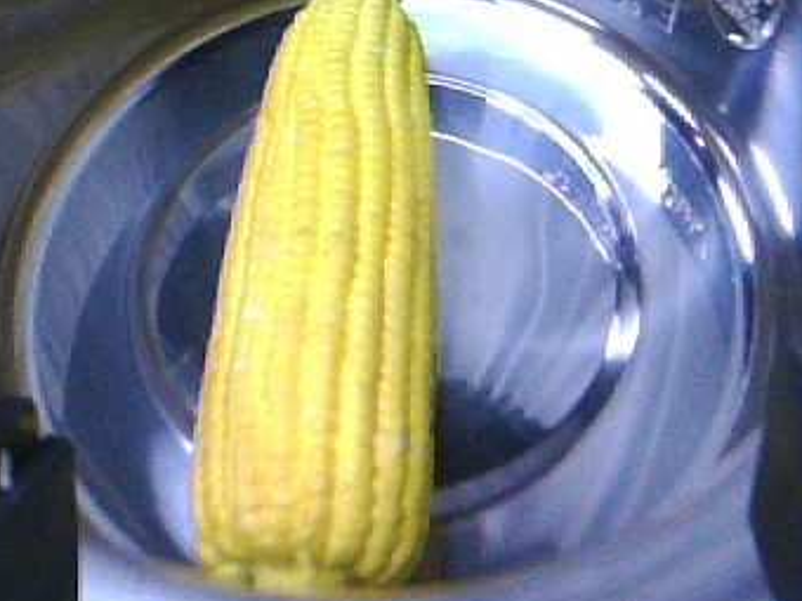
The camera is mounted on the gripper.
To keep the part of the pot @ (708,119) in the shot while discarding one half, left or right, which half goes?
left

Trimming one side off the image so that the pot @ (708,119) stays in, which side goes, the right or left?
left

